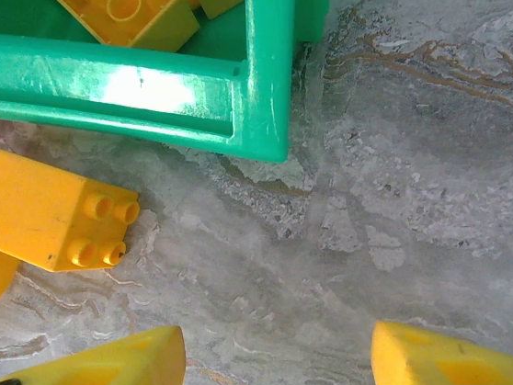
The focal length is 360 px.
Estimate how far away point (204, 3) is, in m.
0.133
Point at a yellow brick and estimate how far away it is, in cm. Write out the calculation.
Location: (53, 220)
Edge pixels: (32, 264), (62, 170)
Size in the image = √((62 − 32)² + (264 − 170)²) = 99 px
True size ≈ 3.1 cm
Distance = focal length × true size ÷ size in the image = 360 × 3.1 ÷ 99 = 11.3 cm
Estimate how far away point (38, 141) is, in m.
0.156
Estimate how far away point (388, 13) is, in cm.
13.4
